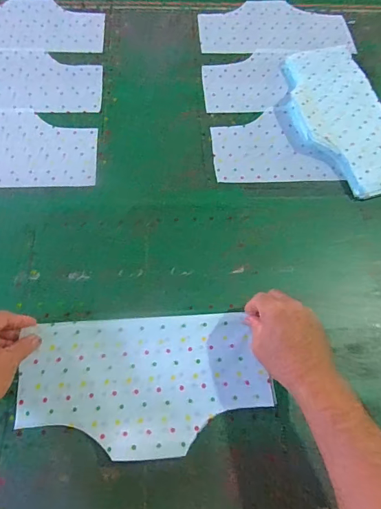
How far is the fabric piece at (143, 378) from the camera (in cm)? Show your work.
Endpoints: (17, 398), (272, 384)
Real size ≈ 33.4 cm
Size in pixels = √((272 − 17)² + (398 − 384)²) = 255 px
Focal length ≈ 380 px
Depth = focal length × real size / size in pixels = 380 × 33.4 / 255 = 49.8 cm
